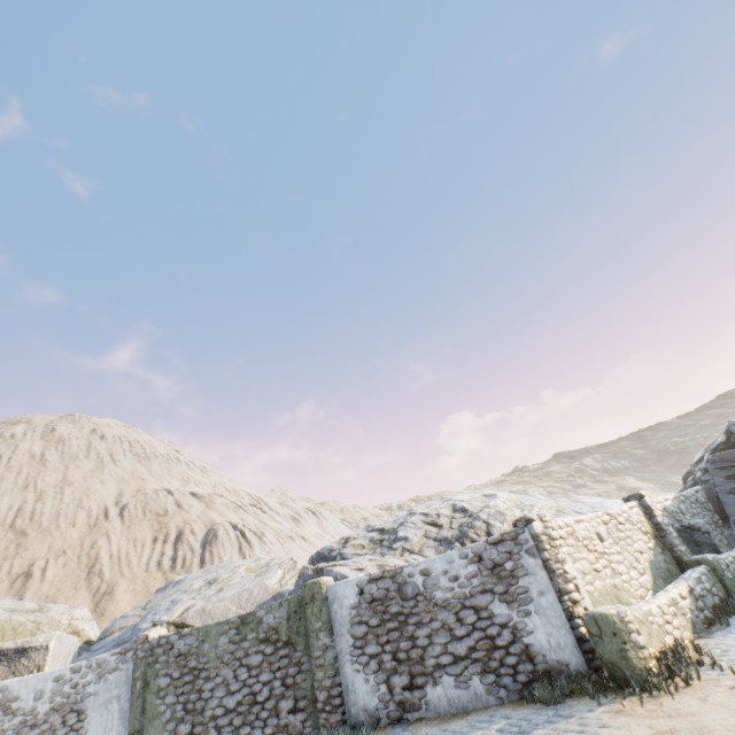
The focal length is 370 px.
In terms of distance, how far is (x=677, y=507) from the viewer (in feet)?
43.5

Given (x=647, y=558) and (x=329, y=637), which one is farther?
(x=647, y=558)

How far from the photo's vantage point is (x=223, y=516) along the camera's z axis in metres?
49.4

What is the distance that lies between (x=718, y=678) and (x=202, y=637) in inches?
472

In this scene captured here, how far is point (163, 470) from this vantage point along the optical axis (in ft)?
221

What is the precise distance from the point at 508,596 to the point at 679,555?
6762mm

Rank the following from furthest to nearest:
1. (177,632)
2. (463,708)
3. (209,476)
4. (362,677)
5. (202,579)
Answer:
(209,476), (202,579), (177,632), (362,677), (463,708)

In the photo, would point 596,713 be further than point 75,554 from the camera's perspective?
No

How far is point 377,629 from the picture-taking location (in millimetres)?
9102

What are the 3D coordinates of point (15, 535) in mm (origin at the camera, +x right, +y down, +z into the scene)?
(-37355, 17855, 39000)

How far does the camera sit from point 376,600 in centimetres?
939

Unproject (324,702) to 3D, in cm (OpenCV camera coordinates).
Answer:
(-103, 801, 879)

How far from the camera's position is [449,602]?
8750 millimetres

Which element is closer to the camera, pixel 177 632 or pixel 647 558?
pixel 647 558

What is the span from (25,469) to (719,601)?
7100cm

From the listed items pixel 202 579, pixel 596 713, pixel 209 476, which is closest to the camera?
pixel 596 713

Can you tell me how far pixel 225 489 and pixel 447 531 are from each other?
6416cm

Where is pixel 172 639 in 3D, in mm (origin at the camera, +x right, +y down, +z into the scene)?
(-5905, 8239, 11148)

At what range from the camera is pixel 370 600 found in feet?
31.0

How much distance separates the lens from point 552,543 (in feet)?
27.9

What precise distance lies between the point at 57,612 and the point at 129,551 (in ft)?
82.2

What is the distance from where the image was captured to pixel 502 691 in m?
7.73

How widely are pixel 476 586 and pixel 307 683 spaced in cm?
496
